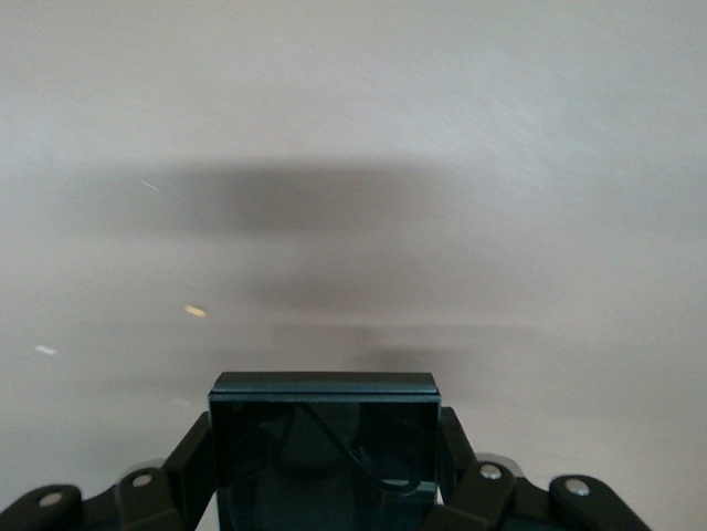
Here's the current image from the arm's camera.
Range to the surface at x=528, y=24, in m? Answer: Looks like 0.167 m.
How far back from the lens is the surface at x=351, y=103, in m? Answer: The depth is 0.179 m.
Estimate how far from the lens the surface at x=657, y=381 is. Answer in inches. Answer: I'd estimate 7.7 in.
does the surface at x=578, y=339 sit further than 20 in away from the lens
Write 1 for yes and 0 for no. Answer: 0
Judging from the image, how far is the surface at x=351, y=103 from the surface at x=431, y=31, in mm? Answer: Close to 42 mm.
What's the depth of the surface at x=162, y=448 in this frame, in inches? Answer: It's 8.8 in away.
